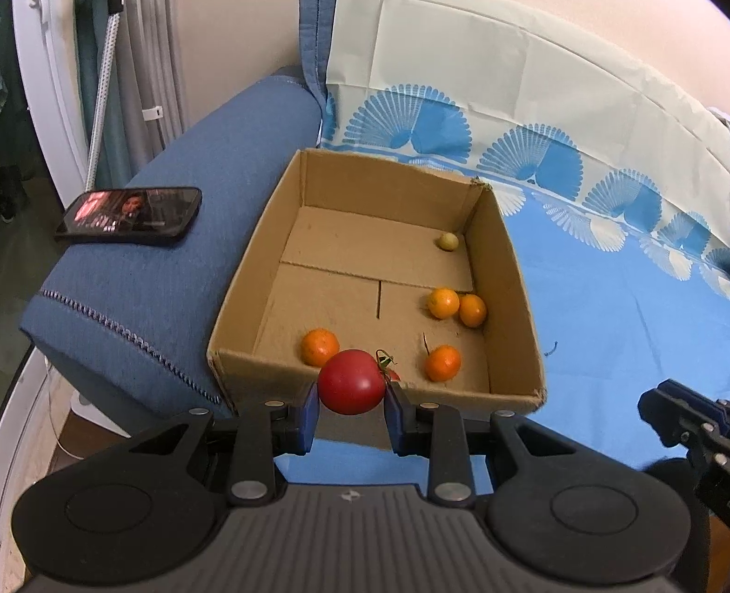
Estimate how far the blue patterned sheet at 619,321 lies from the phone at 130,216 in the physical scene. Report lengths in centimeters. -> 73.2
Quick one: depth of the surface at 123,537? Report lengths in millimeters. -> 37
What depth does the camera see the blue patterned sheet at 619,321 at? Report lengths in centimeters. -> 50.3
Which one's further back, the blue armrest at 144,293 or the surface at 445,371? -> surface at 445,371
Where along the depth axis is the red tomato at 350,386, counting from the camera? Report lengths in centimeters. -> 13.6
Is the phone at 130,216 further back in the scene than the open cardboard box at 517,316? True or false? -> false
